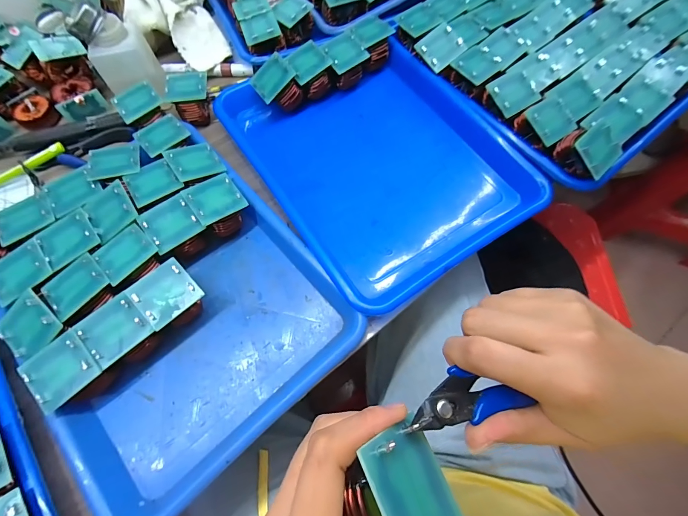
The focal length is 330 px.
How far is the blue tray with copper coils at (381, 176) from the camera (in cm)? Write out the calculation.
Endpoints: (234, 84), (392, 310)
Real size ≈ 31.3 cm
Size in the image = √((392 - 234)² + (310 - 84)²) = 276 px
Distance from the camera = focal length × real size / size in the image = 330 × 31.3 / 276 = 37.4 cm
